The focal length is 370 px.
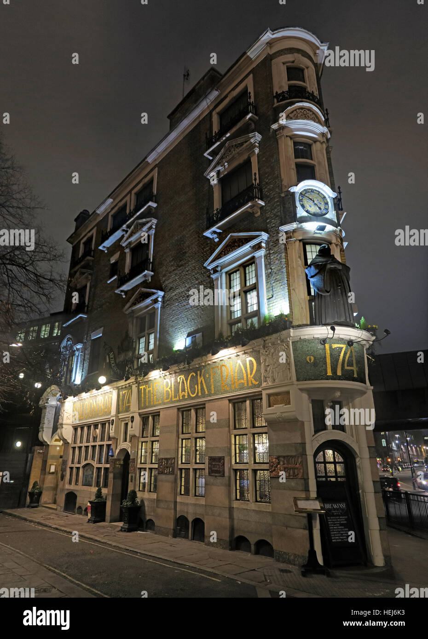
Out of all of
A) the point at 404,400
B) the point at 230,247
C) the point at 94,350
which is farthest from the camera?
the point at 94,350

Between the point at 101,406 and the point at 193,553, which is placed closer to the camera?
the point at 193,553

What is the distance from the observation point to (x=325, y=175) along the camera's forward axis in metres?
14.2

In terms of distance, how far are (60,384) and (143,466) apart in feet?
42.0

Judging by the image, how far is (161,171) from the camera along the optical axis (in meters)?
22.2

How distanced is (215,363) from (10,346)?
701 centimetres

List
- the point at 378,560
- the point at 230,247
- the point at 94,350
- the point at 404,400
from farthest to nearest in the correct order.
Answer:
the point at 94,350 > the point at 404,400 > the point at 230,247 > the point at 378,560

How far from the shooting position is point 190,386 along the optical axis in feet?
48.0

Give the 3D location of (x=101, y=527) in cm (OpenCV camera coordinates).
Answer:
(-477, 880, 1546)

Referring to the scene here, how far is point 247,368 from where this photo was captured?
1239 centimetres

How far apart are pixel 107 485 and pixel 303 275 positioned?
13901mm

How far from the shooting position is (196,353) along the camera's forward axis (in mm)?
14367

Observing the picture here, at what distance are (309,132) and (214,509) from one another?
14558 millimetres

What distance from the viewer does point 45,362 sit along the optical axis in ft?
86.2

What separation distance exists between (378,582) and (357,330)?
629 centimetres

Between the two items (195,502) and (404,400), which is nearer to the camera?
(195,502)

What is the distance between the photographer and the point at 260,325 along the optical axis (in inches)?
493

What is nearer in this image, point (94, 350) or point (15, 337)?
point (15, 337)

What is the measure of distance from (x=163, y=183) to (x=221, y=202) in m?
6.41

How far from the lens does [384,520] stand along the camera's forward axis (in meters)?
10.1

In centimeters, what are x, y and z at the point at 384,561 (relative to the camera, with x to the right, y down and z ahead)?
(454, 644, 973)

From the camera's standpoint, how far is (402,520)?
17.2 m

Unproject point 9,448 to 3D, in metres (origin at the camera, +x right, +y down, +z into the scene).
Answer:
(-17.81, 11.24, 31.91)
